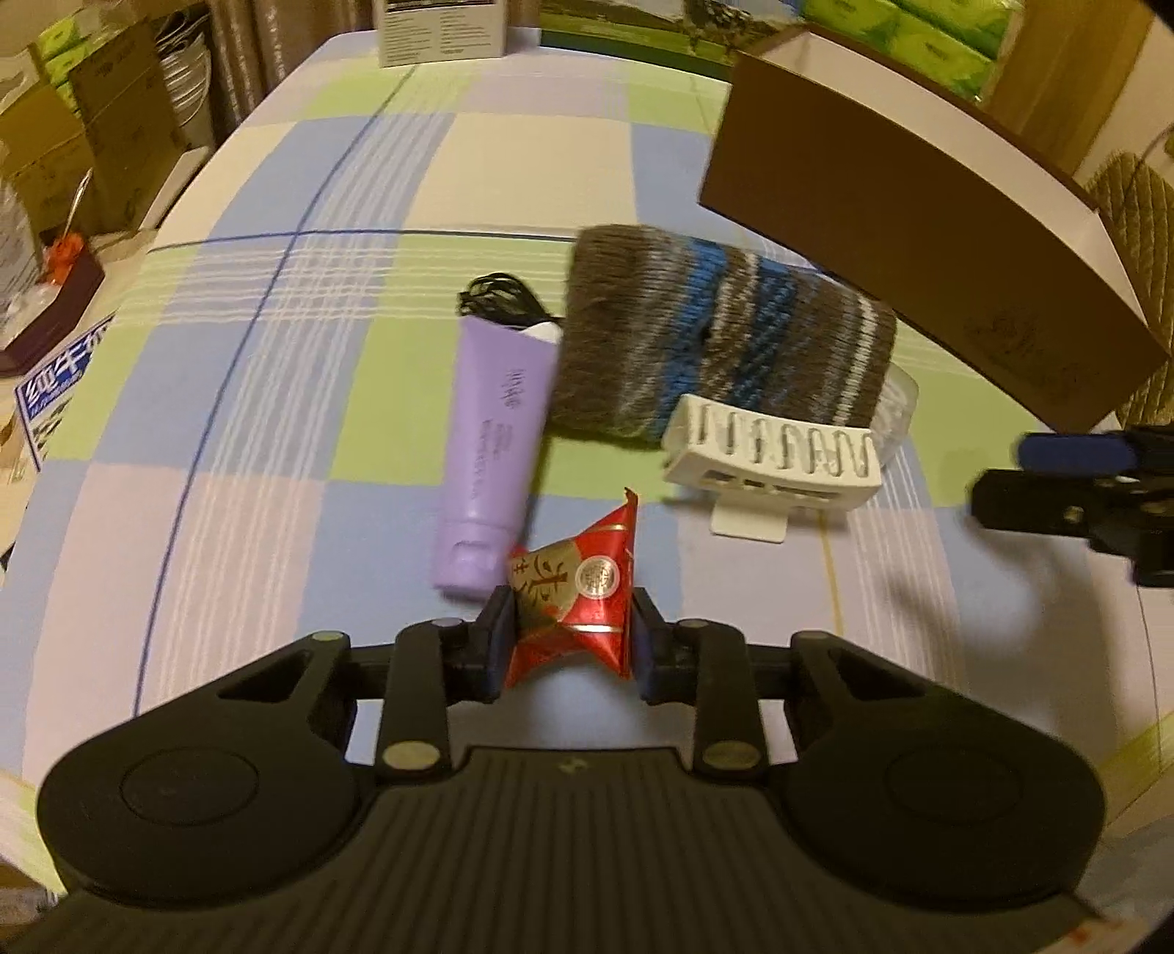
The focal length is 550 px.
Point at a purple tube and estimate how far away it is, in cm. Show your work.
Position in the image: (503, 376)
Opposite edges: (446, 452), (534, 465)
Size in pixels = √((534 - 446)² + (465 - 452)²) = 89 px
Physical size ≈ 3.3 cm
Distance from the camera = focal length · physical size / size in pixels = 550 · 3.3 / 89 = 20.4 cm
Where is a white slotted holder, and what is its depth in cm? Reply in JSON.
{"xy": [764, 465], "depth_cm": 19.2}
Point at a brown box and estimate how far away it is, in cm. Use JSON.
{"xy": [841, 157], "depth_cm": 25.6}
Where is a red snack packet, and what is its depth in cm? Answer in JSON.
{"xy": [572, 588], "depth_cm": 14.2}
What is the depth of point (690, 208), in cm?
34.0
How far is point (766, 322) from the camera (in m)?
0.199
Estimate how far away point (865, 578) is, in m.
0.219
